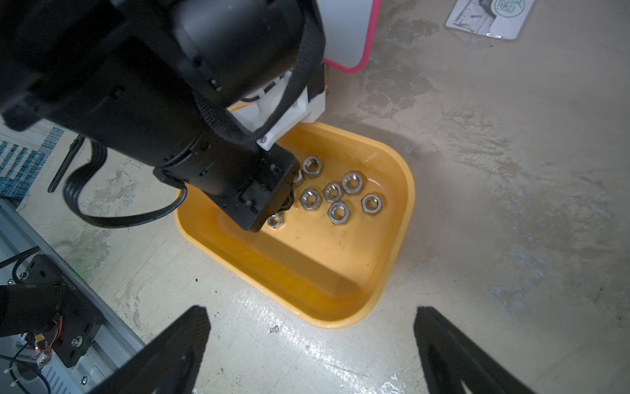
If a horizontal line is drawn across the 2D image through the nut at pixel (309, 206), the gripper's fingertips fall below it.
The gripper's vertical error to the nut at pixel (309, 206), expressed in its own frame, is 4.6 centimetres down.
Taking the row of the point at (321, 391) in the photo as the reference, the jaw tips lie above it.
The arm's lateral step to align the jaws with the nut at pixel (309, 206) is 0.4 centimetres left.
